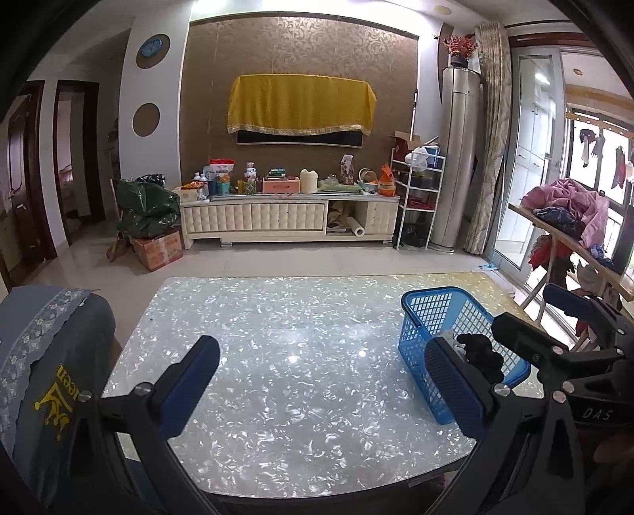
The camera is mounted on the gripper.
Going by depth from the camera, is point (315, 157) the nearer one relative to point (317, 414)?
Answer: No
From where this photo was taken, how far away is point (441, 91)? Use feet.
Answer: 5.2 ft
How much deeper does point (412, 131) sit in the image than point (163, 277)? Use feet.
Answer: 1.5 ft
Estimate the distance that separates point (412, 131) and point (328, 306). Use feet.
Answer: 6.4 ft
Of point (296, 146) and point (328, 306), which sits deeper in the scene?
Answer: Point (296, 146)
